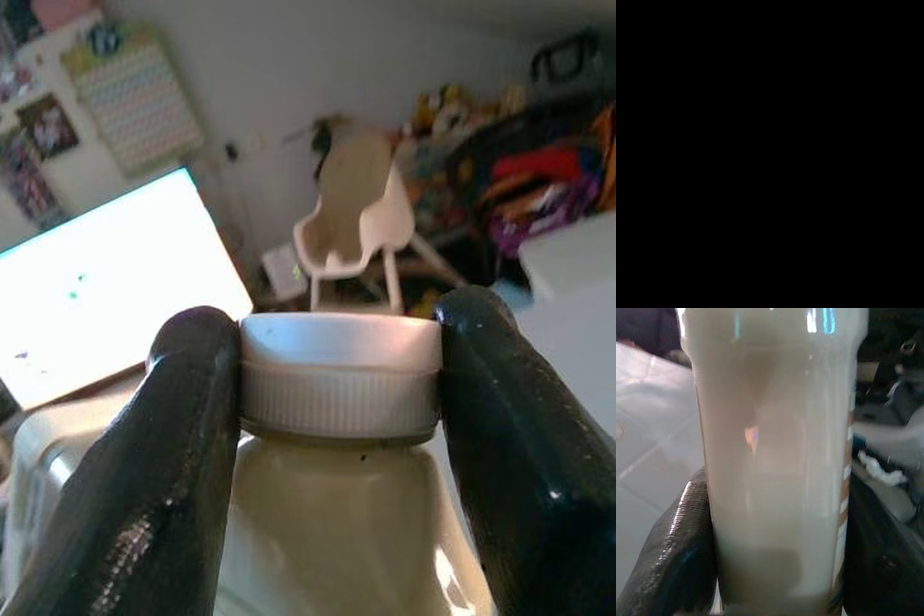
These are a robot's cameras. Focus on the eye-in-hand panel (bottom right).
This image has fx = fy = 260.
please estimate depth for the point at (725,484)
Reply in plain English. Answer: From the viewpoint of this photo, the point at (725,484) is 5.8 cm away.
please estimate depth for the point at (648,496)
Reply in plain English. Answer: From the viewpoint of this photo, the point at (648,496) is 18.4 cm away.
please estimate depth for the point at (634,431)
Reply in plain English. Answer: From the viewpoint of this photo, the point at (634,431) is 25.1 cm away.
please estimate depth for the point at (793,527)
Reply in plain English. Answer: From the viewpoint of this photo, the point at (793,527) is 5.7 cm away.
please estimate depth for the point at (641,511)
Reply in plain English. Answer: From the viewpoint of this photo, the point at (641,511) is 17.1 cm away.
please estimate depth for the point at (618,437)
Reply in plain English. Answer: From the viewpoint of this photo, the point at (618,437) is 23.1 cm away.
